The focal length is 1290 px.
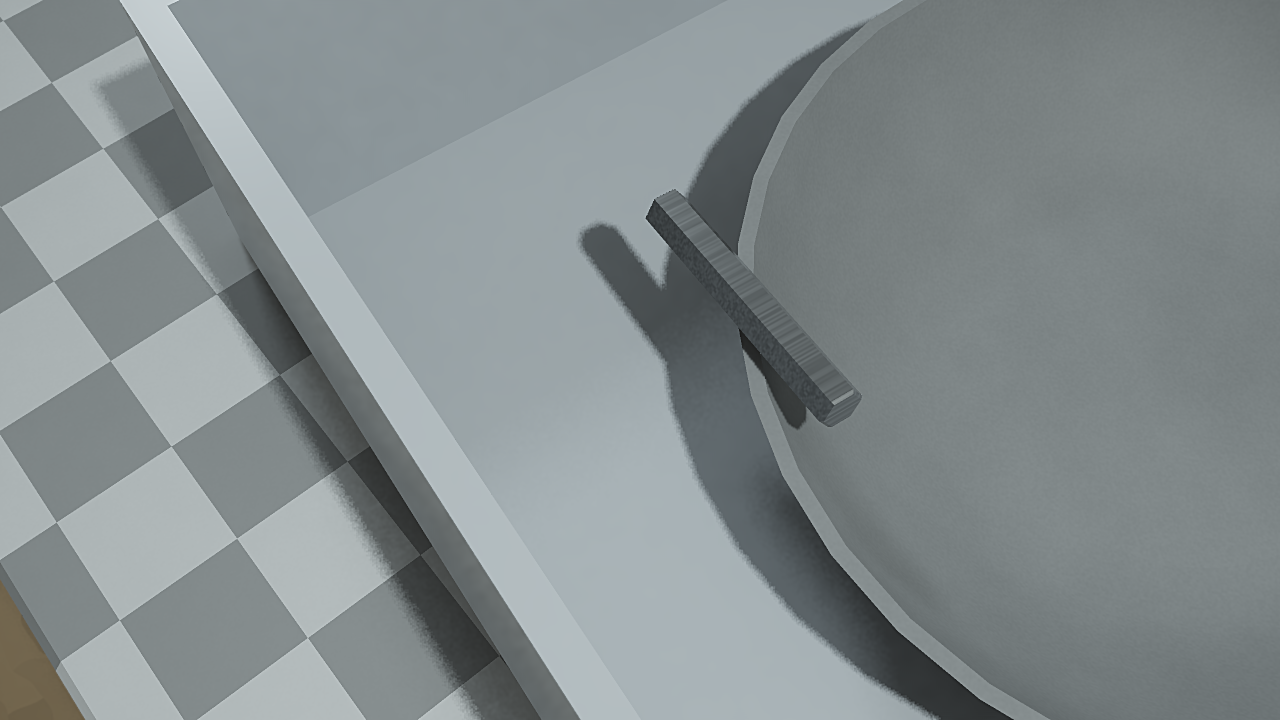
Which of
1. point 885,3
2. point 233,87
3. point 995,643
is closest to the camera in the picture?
point 995,643

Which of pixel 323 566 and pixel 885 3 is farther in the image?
pixel 885 3

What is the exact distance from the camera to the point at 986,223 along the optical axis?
0.283 m

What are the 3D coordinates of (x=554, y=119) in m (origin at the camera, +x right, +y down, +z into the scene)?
(-0.020, -0.057, 0.306)

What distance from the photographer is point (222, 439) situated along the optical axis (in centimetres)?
27.0

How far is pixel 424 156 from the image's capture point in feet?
0.988

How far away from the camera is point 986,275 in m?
0.279

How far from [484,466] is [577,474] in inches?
0.75

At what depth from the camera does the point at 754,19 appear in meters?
0.321

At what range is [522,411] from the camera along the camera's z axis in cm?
26.9

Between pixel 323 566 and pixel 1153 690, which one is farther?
pixel 323 566

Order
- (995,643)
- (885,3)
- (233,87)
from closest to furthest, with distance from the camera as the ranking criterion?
(995,643) < (233,87) < (885,3)

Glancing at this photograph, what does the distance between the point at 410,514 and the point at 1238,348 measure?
175 mm

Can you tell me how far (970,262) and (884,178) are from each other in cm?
2.7

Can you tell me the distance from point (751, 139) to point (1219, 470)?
0.125 metres

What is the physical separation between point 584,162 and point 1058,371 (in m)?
0.116

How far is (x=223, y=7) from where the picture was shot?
0.772ft

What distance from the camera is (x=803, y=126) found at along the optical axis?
256 millimetres

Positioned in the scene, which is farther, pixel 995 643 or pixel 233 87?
pixel 233 87

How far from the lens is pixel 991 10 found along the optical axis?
27.7 centimetres

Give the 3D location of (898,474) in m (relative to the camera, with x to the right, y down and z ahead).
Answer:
(0.050, 0.022, 0.248)

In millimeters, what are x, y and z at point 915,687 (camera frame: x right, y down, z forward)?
(51, 61, 241)

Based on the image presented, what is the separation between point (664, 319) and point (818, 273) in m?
0.038
